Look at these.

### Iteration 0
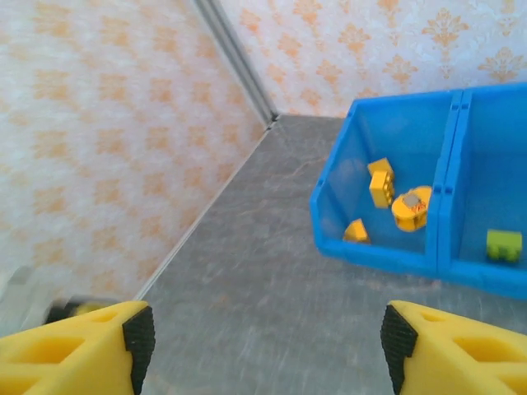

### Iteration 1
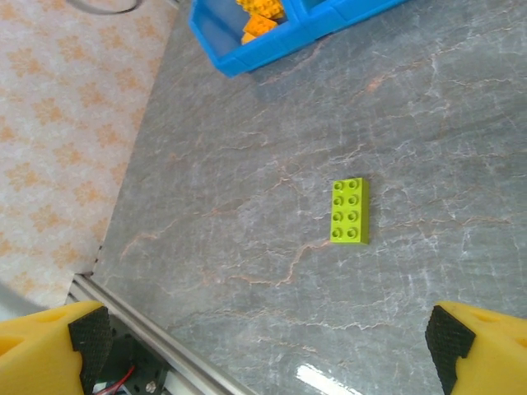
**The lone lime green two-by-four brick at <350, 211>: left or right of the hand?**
right

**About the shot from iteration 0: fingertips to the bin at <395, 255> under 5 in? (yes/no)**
No.

